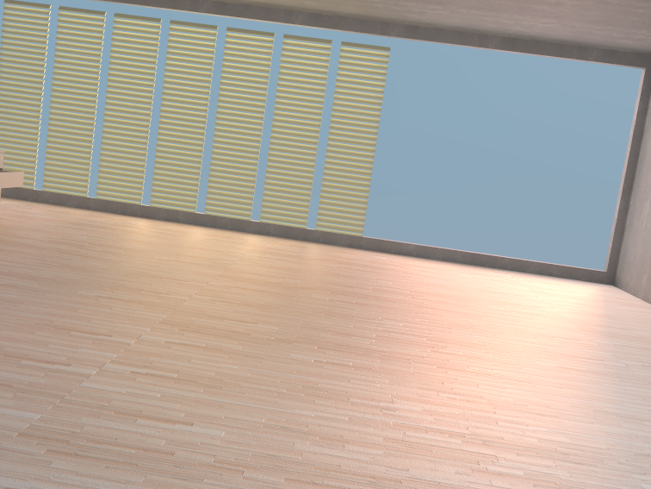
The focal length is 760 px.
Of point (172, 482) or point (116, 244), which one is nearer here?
point (172, 482)

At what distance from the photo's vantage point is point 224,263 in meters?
6.19

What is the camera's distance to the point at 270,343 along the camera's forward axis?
12.6 ft

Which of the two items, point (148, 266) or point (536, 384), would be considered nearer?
point (536, 384)

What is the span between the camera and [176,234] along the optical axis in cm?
761

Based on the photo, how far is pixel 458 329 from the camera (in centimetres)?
488

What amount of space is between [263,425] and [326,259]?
15.3 ft

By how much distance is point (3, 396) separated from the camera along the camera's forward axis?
2598 millimetres

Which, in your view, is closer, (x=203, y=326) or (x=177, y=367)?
(x=177, y=367)

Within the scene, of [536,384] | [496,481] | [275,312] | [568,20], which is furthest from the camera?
[568,20]

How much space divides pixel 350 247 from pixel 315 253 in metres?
1.00

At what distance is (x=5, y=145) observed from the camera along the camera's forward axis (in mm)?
8686

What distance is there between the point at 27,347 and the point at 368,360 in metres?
1.60

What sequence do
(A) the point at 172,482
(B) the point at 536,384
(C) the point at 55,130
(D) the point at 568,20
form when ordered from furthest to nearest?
1. (C) the point at 55,130
2. (D) the point at 568,20
3. (B) the point at 536,384
4. (A) the point at 172,482

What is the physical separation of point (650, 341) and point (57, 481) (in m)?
4.52

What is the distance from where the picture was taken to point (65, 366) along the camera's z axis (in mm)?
3019

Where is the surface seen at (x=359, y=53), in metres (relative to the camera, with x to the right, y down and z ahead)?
(0.37, -2.08, 8.38)

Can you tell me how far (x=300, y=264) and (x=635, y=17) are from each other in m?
3.53

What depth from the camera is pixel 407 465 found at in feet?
8.31

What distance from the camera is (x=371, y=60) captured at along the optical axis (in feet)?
27.5

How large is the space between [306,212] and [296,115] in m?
1.09

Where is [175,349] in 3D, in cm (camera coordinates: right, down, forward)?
(-69, 48, 349)

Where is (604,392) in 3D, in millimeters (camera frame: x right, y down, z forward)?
(1381, 736, 3846)
